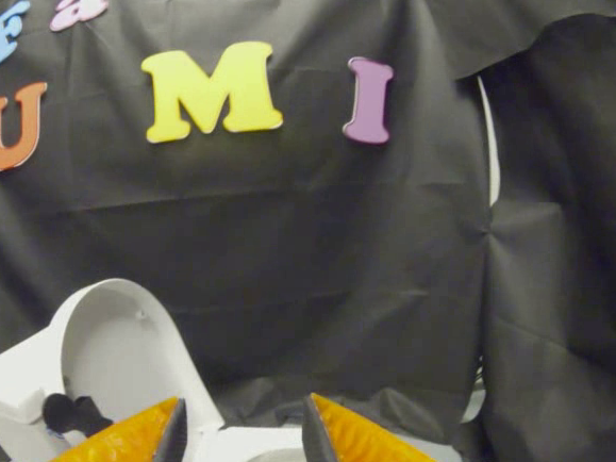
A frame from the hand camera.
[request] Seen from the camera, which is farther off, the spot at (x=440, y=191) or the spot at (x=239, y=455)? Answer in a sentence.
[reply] For the spot at (x=440, y=191) versus the spot at (x=239, y=455), the deeper object is the spot at (x=440, y=191).
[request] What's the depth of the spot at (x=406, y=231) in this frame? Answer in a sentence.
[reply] The photo places the spot at (x=406, y=231) at a depth of 1.080m.
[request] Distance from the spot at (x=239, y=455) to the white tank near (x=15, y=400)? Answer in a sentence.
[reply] In the real scene, the white tank near (x=15, y=400) and the spot at (x=239, y=455) are separated by 0.422m, point to point.
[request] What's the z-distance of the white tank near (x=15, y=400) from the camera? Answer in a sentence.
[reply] From the viewpoint of this photo, the white tank near (x=15, y=400) is 0.203m away.
